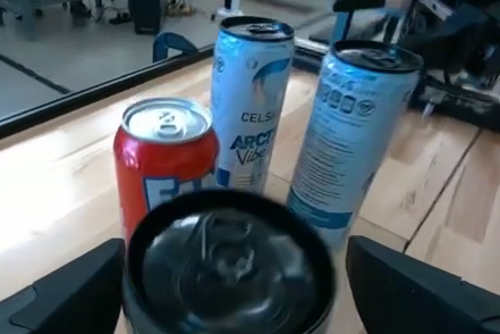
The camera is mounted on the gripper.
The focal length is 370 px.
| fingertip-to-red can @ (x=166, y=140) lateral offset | 3.1 centimetres left. |
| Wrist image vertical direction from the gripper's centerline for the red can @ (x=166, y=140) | Up. |
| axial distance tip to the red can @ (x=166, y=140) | 10.6 centimetres. |
